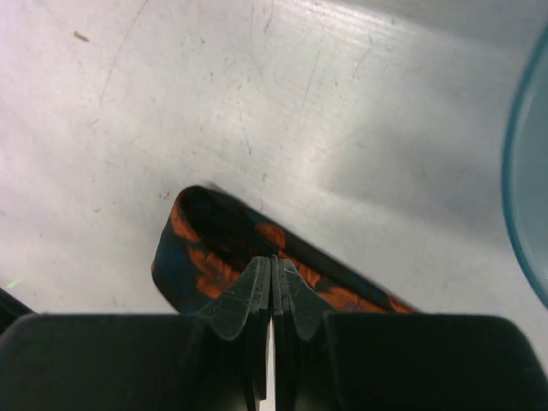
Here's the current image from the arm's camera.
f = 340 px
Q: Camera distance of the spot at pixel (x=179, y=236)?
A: 19.9 centimetres.
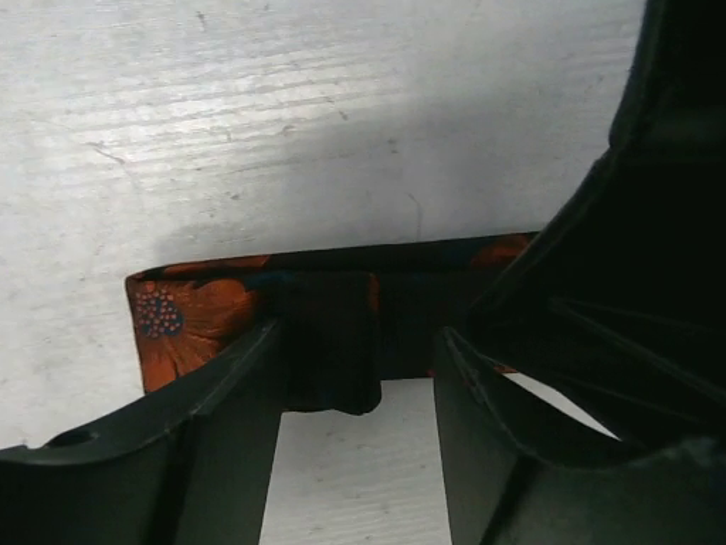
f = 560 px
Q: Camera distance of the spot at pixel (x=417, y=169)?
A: 16.9 centimetres.
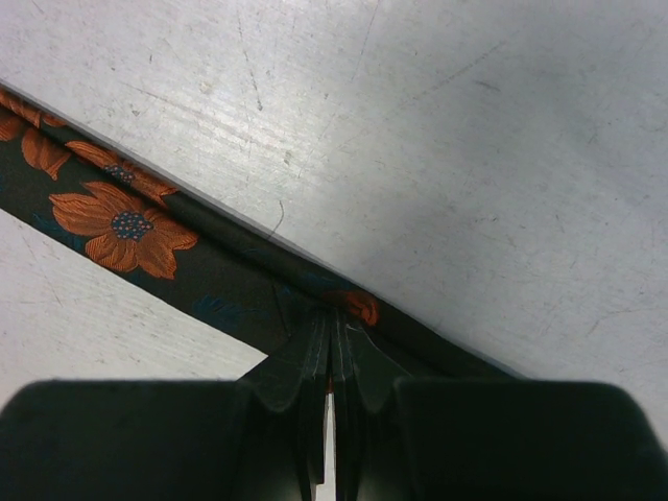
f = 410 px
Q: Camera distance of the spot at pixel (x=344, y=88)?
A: 11.5 centimetres.
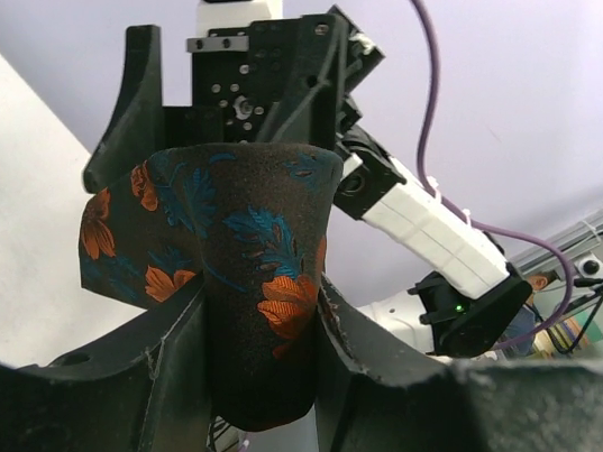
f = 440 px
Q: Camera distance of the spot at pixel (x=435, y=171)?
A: 76.5 centimetres.
